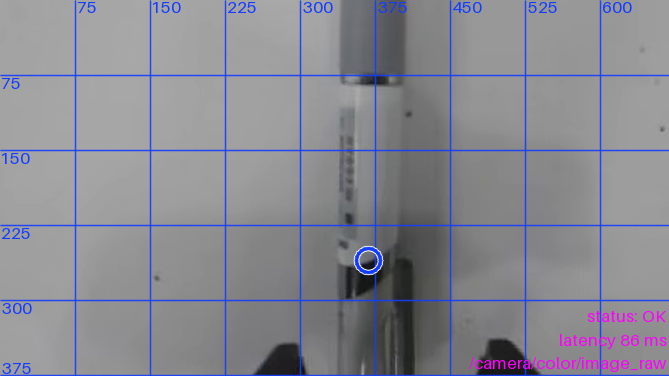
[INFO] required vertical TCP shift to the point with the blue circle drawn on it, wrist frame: 0.5 in up
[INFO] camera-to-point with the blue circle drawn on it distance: 5.0 in
